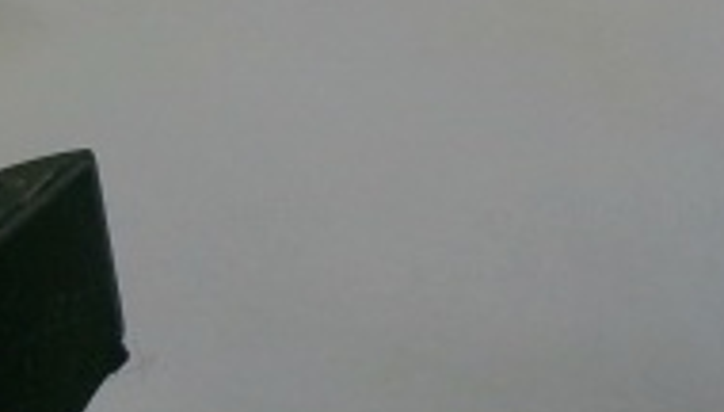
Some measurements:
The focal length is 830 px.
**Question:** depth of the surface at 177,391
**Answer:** 0.171 meters

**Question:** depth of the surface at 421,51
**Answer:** 0.263 meters

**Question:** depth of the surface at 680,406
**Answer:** 0.150 meters

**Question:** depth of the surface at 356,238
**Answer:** 0.199 meters

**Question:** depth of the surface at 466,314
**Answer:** 0.176 meters

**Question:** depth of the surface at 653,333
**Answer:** 0.164 meters

